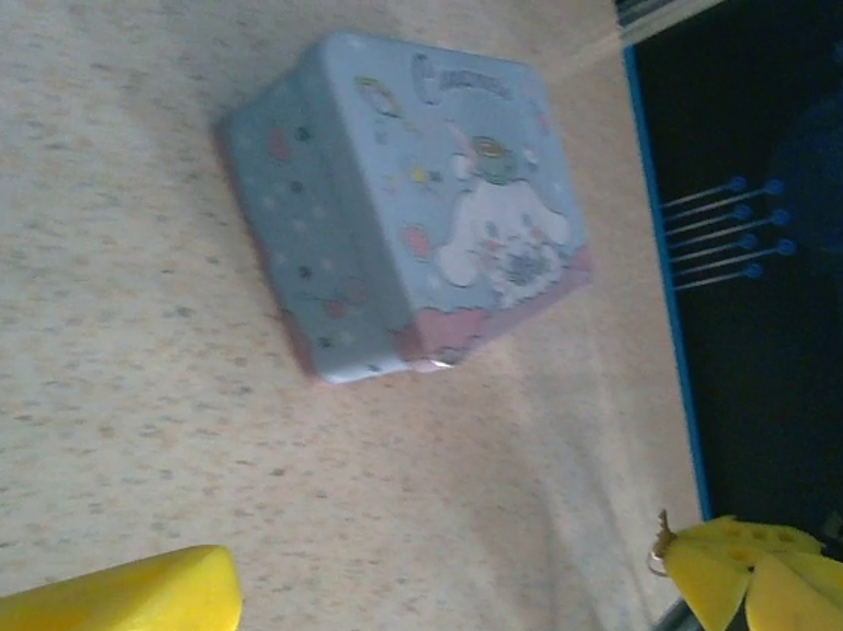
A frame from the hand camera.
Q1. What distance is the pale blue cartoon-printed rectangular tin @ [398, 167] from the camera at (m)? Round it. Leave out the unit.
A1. 0.22

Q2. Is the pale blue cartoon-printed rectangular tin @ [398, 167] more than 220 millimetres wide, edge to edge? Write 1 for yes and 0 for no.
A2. 0

